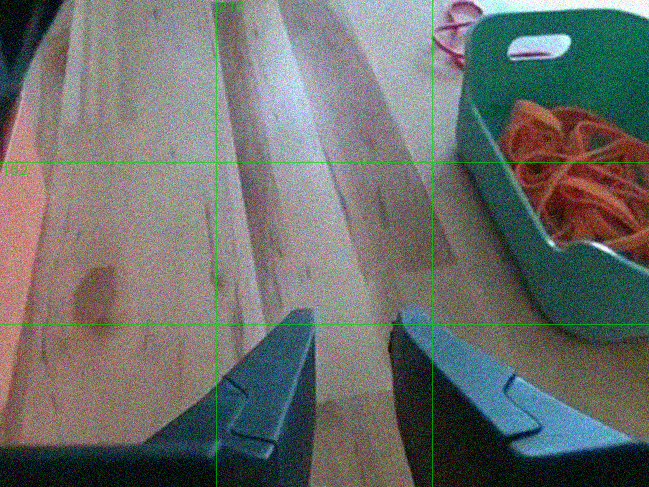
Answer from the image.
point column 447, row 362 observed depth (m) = 0.080
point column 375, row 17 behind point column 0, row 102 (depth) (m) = 0.214
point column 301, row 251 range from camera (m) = 0.237
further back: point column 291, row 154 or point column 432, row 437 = point column 291, row 154
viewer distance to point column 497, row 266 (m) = 0.241
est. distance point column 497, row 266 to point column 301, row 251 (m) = 0.086
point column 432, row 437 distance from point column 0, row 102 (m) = 0.140
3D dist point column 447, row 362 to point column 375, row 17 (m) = 0.325
